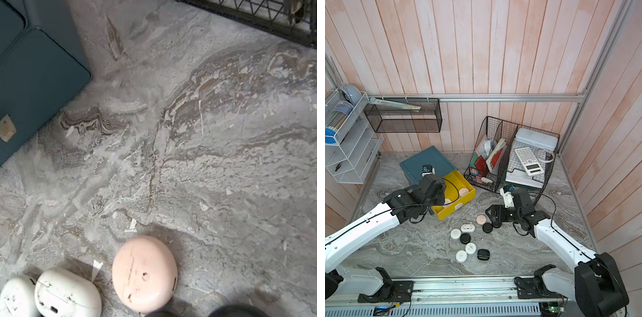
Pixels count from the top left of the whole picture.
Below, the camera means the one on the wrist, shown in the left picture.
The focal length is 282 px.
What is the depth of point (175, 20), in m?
0.240
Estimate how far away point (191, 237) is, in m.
0.202
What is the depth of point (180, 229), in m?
0.207
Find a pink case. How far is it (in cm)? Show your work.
Location: (143, 274)
Edge pixels: (112, 285), (176, 263)
Span in pixels = √((176 - 112)² + (285 - 263)²) = 68 px
Real span ≈ 4.9 cm
Distance from the camera = focal length × real span / span in pixels = 282 × 4.9 / 68 = 20.3 cm
